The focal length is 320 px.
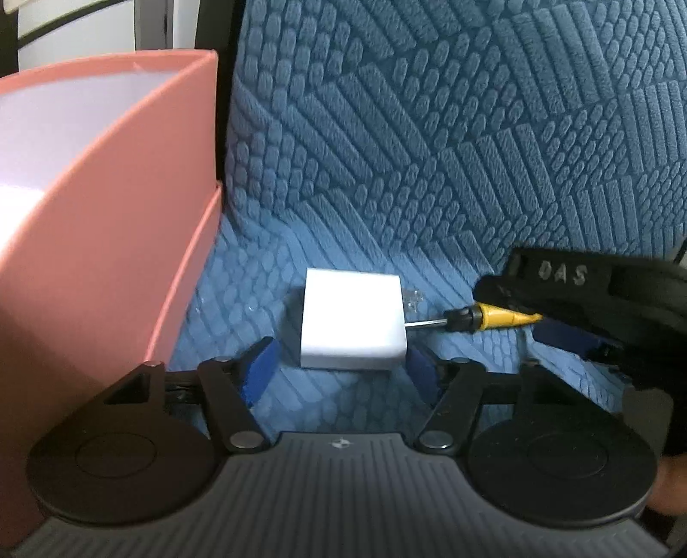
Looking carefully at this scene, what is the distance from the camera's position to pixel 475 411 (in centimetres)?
7.2

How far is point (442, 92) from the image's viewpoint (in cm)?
14.2

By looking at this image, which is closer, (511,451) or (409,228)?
(511,451)

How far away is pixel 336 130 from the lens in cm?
16.3

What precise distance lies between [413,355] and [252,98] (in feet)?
0.481

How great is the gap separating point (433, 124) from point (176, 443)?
17.4 cm

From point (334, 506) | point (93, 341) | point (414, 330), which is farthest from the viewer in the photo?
point (414, 330)

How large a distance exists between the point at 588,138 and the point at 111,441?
245 millimetres

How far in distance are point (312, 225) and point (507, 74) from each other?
0.495ft

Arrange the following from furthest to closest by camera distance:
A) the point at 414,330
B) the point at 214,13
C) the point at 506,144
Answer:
the point at 414,330 → the point at 506,144 → the point at 214,13

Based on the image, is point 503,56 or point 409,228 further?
point 409,228

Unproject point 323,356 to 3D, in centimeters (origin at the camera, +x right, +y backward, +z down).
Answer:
(-0.9, -15.1, 4.1)

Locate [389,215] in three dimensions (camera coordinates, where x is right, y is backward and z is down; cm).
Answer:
(3.0, -20.3, -3.5)

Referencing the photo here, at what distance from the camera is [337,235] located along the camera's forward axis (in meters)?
0.211

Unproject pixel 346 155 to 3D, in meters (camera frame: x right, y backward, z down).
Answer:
(0.002, -0.176, -0.065)

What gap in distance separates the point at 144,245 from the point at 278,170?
0.094m

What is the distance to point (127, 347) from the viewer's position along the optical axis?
0.101 meters

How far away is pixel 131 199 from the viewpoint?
0.091 m

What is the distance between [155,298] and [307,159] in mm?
112

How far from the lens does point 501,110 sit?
14.2 centimetres

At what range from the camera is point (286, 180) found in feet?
0.605

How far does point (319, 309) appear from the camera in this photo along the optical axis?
158 millimetres

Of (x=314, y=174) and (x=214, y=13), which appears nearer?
(x=214, y=13)
